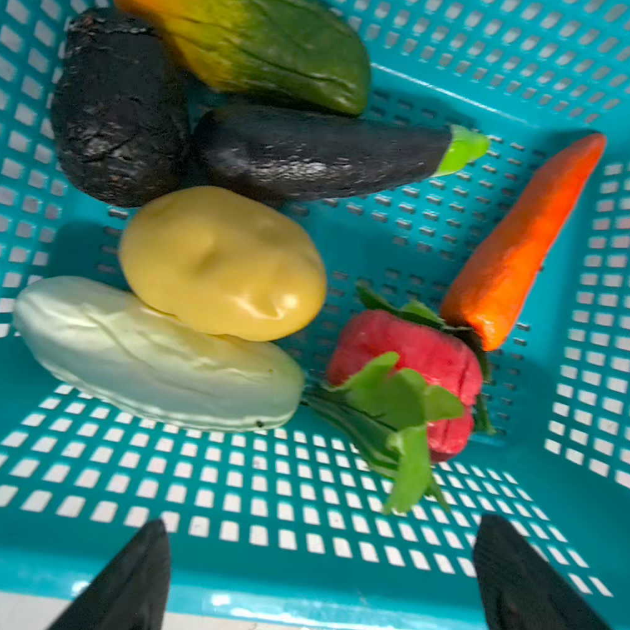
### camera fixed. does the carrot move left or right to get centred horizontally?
left

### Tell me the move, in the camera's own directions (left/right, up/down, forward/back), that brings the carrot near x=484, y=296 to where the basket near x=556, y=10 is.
right 2.0 centimeters, up 11.9 centimeters and back 3.1 centimeters

